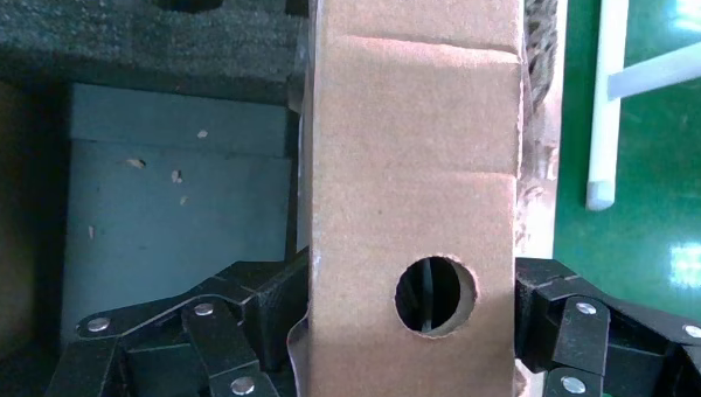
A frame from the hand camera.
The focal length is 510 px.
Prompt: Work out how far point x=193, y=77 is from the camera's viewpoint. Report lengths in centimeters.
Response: about 31.7 cm

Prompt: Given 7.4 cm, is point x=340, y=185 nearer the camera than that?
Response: no

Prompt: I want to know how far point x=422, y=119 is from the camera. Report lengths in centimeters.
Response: about 12.5 cm

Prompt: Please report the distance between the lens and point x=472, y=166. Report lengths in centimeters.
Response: about 12.6 cm

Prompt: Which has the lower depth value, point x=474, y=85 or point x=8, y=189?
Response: point x=474, y=85

